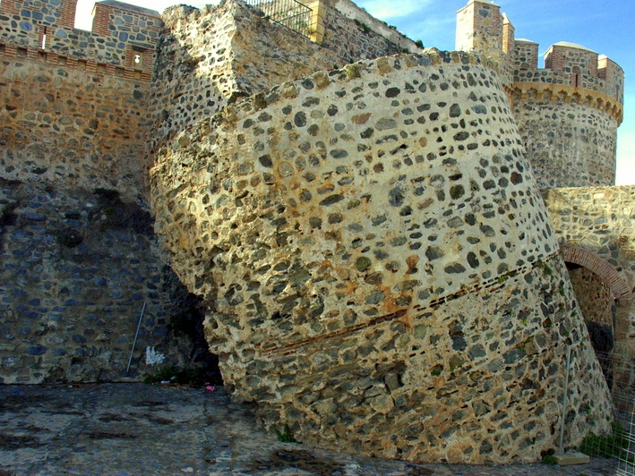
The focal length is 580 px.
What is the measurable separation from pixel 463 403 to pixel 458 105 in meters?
2.86

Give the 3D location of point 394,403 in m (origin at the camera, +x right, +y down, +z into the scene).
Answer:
(0.69, 1.49, 5.18)

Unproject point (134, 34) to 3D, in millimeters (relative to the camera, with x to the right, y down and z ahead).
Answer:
(-3209, -3580, 10246)

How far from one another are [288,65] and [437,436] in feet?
22.7

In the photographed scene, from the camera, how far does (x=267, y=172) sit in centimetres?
545

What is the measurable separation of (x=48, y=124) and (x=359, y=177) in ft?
21.4

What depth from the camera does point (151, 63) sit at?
10367 millimetres

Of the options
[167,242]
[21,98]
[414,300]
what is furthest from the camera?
[21,98]

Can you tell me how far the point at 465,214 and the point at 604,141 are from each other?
41.9 feet

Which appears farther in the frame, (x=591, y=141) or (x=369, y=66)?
(x=591, y=141)

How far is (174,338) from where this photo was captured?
799 cm

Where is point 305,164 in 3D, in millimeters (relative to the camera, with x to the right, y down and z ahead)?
(-108, -688, 5405)

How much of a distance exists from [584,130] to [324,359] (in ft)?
43.7

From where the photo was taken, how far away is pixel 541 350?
18.1 ft

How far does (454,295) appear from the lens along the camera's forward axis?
5.23 m

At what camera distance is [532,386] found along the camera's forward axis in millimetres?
5410

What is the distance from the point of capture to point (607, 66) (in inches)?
622

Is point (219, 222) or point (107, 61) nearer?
point (219, 222)

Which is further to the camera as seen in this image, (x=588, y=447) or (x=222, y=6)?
(x=222, y=6)

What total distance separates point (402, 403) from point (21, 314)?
5.08m

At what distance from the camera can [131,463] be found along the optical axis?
14.9 feet

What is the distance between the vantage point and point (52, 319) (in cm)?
753

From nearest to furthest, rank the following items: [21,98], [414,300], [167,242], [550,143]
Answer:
[414,300]
[167,242]
[21,98]
[550,143]
